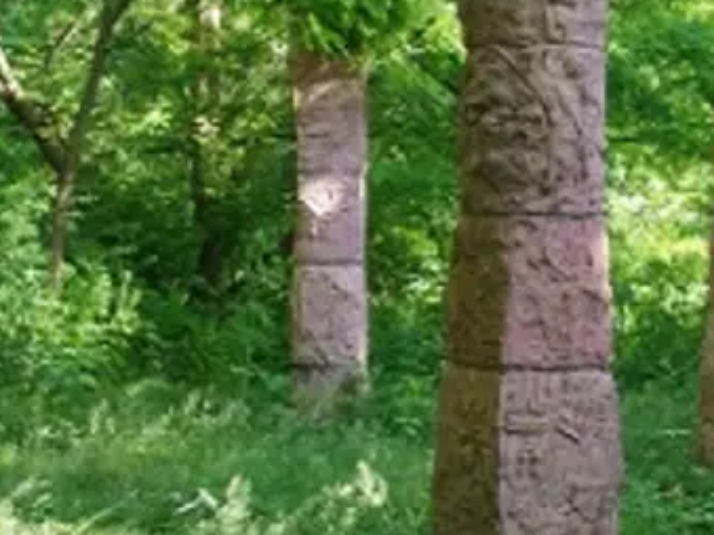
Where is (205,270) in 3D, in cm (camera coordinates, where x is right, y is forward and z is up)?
(-138, 1406, -3)

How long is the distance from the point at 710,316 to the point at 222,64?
5.70 metres

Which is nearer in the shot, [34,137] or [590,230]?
[590,230]

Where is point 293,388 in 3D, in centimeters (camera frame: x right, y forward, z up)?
(-45, 1109, -88)

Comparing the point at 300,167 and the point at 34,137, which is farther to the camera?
the point at 34,137

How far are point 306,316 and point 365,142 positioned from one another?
4.49 ft

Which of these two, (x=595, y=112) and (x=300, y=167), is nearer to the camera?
(x=595, y=112)

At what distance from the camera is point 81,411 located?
10.3 metres

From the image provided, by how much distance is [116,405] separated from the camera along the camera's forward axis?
1059cm

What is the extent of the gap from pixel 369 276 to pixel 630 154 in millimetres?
2984

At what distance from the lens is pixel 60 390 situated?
1086 cm

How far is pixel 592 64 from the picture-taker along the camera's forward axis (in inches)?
218

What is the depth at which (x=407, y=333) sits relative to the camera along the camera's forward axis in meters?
13.2

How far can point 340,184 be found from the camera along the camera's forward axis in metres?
11.1

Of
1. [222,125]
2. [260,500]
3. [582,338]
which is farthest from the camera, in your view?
[222,125]

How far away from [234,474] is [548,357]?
11.0 ft

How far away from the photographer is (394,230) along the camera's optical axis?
13953 millimetres

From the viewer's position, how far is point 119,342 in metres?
12.0

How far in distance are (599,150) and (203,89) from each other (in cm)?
834

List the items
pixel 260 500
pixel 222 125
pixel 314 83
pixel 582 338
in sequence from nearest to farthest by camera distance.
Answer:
pixel 582 338 < pixel 260 500 < pixel 314 83 < pixel 222 125

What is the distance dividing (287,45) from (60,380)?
10.4 feet

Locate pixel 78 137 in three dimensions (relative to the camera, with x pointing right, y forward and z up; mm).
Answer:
(-2248, 12466, 1057)

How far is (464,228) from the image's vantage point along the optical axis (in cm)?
559
